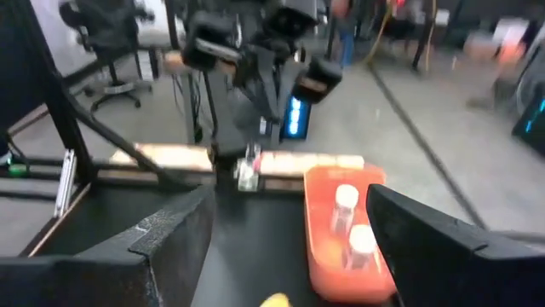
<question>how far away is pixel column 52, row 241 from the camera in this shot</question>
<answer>~0.575 metres</answer>
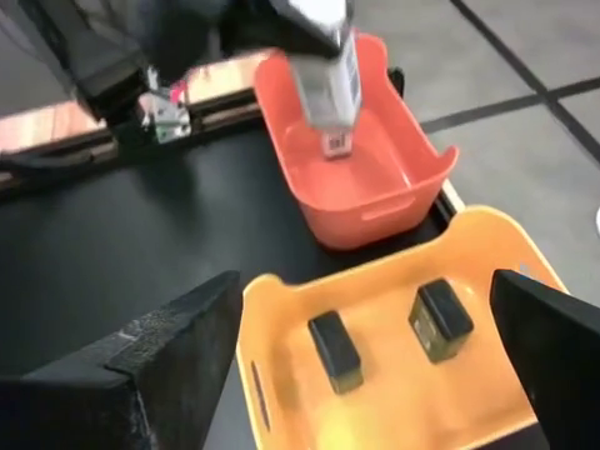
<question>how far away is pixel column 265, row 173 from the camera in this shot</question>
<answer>~0.596 metres</answer>
